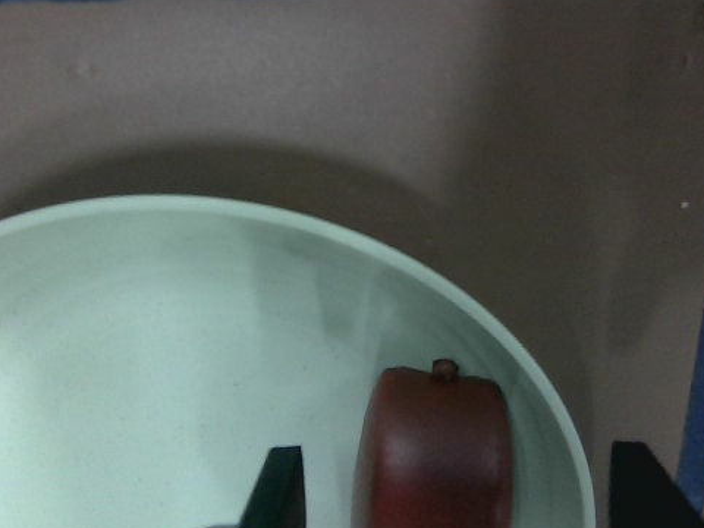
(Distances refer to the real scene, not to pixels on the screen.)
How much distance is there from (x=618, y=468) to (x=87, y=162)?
139 millimetres

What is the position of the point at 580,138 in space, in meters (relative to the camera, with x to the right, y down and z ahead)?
(0.054, -0.030, 0.157)

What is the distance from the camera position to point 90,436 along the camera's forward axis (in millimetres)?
194

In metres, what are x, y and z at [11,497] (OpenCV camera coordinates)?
(-0.096, 0.066, 0.202)

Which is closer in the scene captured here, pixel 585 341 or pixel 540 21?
pixel 540 21

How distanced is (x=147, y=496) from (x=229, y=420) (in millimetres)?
36

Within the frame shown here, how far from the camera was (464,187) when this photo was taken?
164mm

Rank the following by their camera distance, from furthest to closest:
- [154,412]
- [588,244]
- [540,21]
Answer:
[154,412] → [588,244] → [540,21]

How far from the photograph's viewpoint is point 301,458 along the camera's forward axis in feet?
0.492

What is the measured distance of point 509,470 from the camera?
0.156 meters

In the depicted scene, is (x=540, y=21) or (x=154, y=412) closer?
(x=540, y=21)

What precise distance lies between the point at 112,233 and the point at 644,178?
126 mm

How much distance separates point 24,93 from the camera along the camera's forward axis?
0.159 m

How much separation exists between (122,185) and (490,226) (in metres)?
0.090

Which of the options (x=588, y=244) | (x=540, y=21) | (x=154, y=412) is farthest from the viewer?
(x=154, y=412)

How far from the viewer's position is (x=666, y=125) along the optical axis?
0.155 meters

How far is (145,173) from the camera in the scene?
16.6cm

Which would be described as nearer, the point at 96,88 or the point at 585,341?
the point at 96,88

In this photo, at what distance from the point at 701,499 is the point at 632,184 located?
105 mm

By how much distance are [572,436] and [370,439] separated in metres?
0.048

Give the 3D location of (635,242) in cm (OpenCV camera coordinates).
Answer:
(7.2, -0.5, 16.8)

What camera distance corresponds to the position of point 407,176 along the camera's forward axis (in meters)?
0.163

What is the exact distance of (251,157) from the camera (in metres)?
0.163
